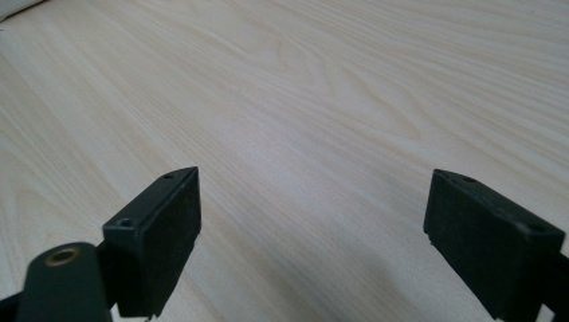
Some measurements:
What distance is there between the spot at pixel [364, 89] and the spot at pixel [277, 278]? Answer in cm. I get 12.3cm.
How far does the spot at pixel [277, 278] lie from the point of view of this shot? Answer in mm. 127mm.
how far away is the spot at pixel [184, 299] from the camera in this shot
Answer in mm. The depth is 126mm.
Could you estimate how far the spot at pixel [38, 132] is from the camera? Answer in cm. Depth: 18.4cm.
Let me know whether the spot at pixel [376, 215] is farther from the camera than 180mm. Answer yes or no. no
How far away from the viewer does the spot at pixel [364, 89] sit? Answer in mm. Roughly 182mm.
